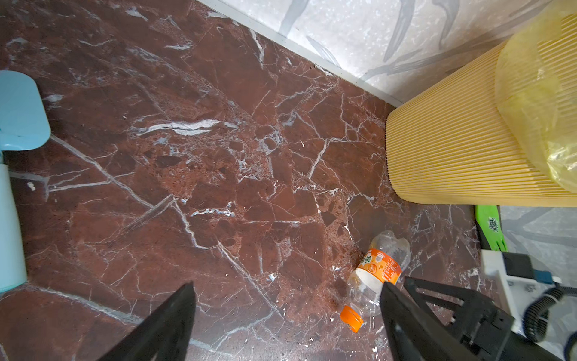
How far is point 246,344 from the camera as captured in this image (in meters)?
0.26

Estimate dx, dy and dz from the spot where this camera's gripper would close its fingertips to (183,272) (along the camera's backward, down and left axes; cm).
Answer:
(-15.2, 5.5, 12.6)

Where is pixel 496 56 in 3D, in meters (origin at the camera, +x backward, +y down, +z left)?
(-0.278, -0.158, -0.287)

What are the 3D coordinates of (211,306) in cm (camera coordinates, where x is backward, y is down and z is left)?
(-25.4, 14.9, 9.5)

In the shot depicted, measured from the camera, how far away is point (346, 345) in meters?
0.33

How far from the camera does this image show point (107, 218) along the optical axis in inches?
8.82

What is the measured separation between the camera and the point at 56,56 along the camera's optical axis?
8.93 inches

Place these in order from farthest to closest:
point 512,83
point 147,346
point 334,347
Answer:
point 334,347, point 512,83, point 147,346

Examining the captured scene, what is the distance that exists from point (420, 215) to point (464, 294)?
245 millimetres

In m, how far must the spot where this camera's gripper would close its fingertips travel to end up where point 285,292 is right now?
0.23

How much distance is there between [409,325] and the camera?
7.2 cm

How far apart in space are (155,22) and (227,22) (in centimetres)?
10.2

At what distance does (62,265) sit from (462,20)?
0.62 metres

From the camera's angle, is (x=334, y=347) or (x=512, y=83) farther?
(x=334, y=347)

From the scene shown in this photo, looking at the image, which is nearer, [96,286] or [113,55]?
[96,286]

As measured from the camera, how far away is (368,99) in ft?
1.44

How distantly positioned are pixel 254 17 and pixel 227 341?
1.544 ft

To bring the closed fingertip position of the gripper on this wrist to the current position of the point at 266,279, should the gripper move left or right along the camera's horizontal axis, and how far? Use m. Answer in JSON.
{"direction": "left", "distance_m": 0.029}

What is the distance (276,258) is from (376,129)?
0.33 meters

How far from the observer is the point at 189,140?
10.74 inches

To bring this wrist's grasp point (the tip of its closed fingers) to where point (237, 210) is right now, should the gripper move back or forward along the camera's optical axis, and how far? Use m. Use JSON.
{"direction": "forward", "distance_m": 0.192}

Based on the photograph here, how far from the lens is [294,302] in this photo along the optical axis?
0.986 ft

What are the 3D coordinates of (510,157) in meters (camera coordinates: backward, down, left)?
(-0.254, -0.026, -0.279)

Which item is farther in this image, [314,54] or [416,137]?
[314,54]

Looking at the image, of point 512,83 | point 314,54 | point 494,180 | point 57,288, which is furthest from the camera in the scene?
point 314,54

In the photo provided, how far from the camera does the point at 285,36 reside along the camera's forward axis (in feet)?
1.28

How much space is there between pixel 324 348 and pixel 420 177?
31.2 centimetres
